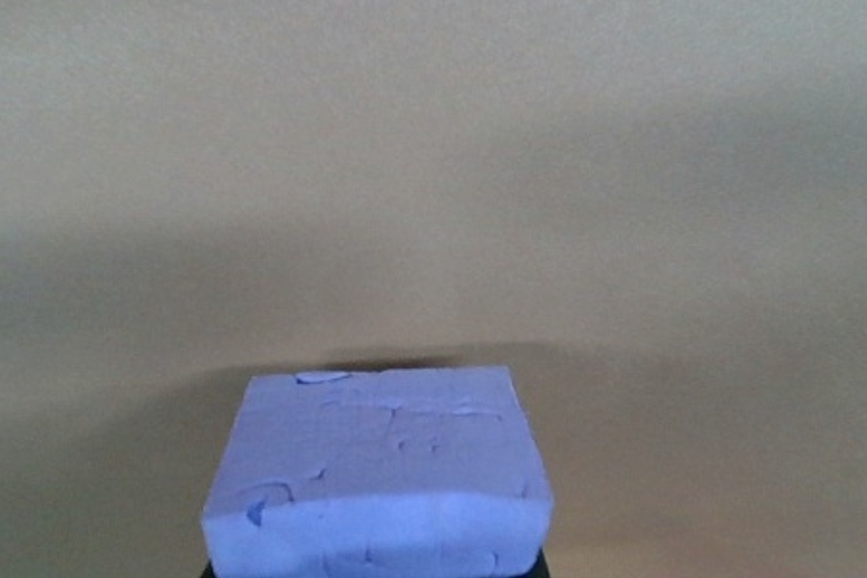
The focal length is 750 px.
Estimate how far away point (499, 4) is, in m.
0.187
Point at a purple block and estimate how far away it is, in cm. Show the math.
Pixel: (363, 482)
Opposite edges: (203, 519), (534, 442)
Size in the image = √((534 − 203)² + (519 − 442)²) = 340 px
True size ≈ 6.4 cm
Depth = focal length × true size ÷ size in the image = 750 × 6.4 ÷ 340 = 14.1 cm
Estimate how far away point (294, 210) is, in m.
0.200
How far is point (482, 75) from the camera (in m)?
0.192
